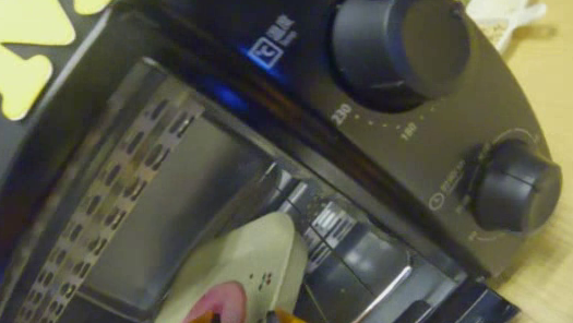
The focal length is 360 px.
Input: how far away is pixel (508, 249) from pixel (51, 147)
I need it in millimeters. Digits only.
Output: 167
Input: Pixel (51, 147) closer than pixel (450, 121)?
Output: Yes
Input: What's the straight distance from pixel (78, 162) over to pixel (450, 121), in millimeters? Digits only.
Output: 101
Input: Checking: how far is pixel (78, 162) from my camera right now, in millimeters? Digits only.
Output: 77
